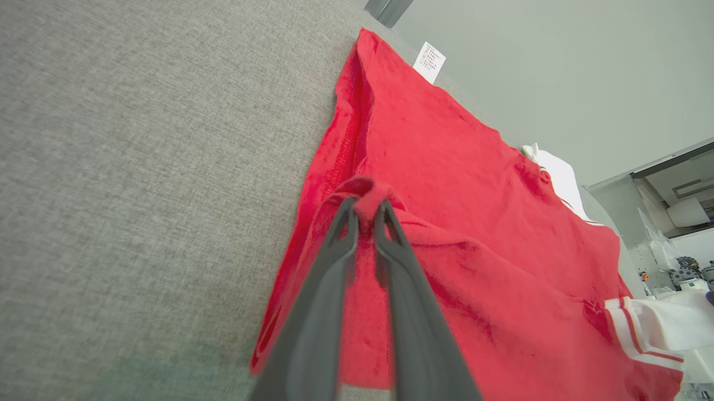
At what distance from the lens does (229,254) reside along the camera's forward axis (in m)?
0.11

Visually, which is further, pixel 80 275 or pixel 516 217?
pixel 516 217

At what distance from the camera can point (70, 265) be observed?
0.275 feet

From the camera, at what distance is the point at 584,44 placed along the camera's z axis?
1.888 feet

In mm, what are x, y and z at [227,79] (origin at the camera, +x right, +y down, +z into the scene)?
(-68, -59, 142)

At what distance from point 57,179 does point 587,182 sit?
4.257ft

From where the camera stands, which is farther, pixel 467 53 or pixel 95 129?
pixel 467 53

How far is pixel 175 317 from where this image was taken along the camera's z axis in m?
0.09

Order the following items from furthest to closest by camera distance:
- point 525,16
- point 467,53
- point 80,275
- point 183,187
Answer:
point 467,53 > point 525,16 > point 183,187 > point 80,275

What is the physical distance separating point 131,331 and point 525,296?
21.7 centimetres

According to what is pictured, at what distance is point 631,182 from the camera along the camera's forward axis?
2943mm

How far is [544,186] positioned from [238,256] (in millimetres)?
318

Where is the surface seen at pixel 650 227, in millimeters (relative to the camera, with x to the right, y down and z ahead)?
(2816, 344, 2486)

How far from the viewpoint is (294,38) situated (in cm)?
18.5

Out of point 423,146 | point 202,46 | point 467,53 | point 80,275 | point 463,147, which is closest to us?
point 80,275

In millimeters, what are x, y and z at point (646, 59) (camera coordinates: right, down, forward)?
(661, -303, 582)

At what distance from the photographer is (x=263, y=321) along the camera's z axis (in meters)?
0.11

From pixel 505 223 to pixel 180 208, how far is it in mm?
234

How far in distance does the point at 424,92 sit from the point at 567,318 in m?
0.22

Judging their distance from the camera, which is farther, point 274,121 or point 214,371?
point 274,121

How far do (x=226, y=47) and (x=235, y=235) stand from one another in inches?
4.24

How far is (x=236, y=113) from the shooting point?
0.447 feet

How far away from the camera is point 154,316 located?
0.09 meters
